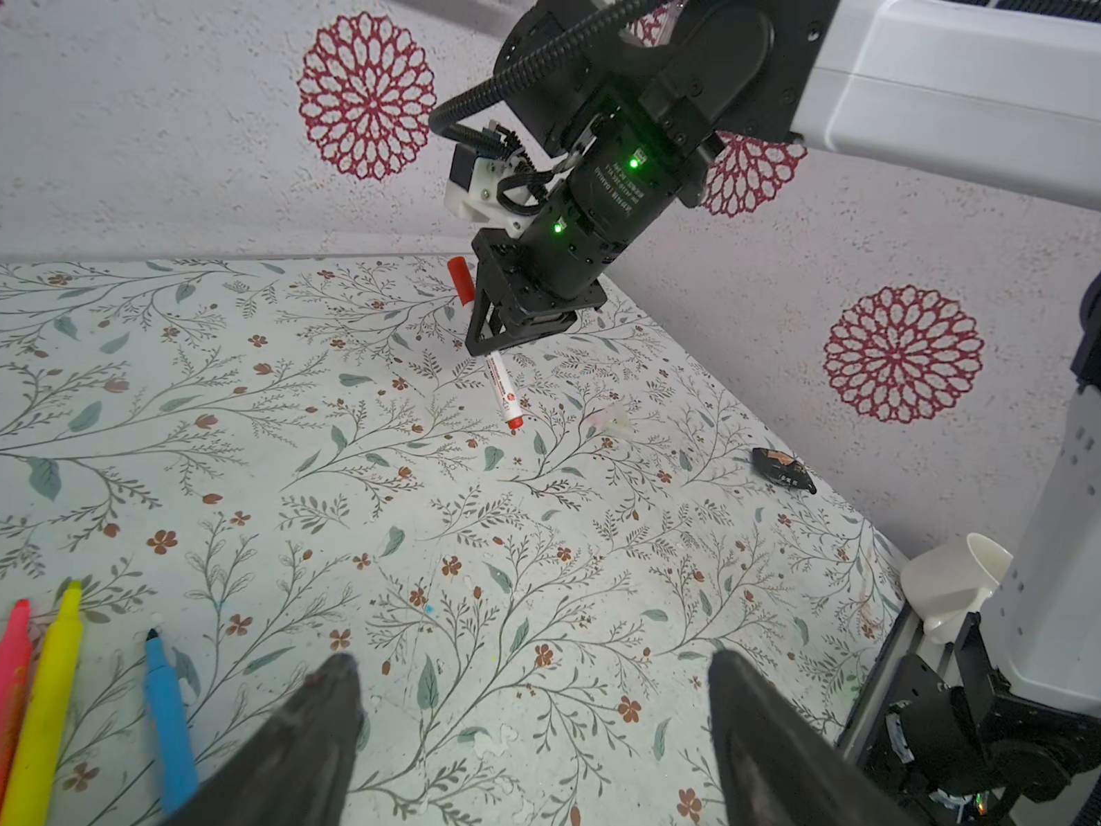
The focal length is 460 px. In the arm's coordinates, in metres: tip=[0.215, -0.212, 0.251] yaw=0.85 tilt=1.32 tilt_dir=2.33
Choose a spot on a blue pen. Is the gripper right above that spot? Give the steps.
Blue pen: pixel (160, 679)
Where the gripper would land: below the picture
Offset right in the picture: about -0.135 m
Offset up in the picture: about 0.065 m
Picture right, in the arm's axes = (cos(yaw), sin(yaw)) = (cos(0.85), sin(0.85)) = (0.660, 0.751)
Picture up, in the arm's axes = (-sin(yaw), cos(yaw)) = (-0.751, 0.660)
Move = offset right * picture right + offset up * picture up = -0.135 * (0.660, 0.751) + 0.065 * (-0.751, 0.660) = (-0.138, -0.058) m
Target = tip + move = (0.215, -0.212) + (-0.138, -0.058) = (0.077, -0.270) m
Length of the move = sqrt((-0.138)^2 + (-0.058)^2) = 0.150 m
Lined up (within 0.02 m)? 0.150 >= 0.02, so no
